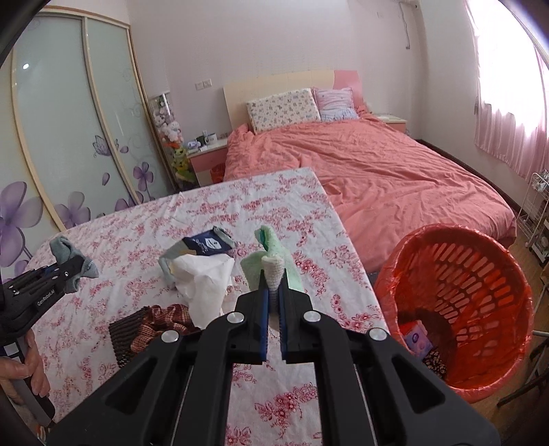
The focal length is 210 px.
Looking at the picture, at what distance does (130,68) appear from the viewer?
4.574 ft

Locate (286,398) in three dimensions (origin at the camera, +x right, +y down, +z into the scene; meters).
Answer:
(0.012, 0.153, 0.139)

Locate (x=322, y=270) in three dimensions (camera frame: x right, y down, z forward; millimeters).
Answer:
(60, 57, 250)

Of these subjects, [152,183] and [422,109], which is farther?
[422,109]

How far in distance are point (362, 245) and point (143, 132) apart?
2252 millimetres

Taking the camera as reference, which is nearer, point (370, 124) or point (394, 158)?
point (394, 158)

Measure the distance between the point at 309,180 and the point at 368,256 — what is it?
29.5 cm

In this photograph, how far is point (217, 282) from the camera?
8.20 inches

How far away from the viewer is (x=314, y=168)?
1.09 m

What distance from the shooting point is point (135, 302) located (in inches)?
9.66

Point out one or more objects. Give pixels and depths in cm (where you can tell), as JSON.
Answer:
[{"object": "orange slotted basket", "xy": [480, 274]}, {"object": "bed", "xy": [377, 165], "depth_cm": 101.9}, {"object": "brown patterned cloth", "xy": [161, 323], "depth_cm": 19.2}, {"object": "pale green sock", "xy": [290, 270]}]

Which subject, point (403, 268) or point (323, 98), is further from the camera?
point (323, 98)

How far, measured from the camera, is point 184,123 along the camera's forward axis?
2.03m

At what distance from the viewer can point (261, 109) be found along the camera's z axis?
72.20 inches

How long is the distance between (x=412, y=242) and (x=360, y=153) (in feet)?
3.62

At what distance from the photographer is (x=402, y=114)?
221.1 cm

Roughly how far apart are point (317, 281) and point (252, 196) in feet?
0.78

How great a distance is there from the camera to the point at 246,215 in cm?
36.9
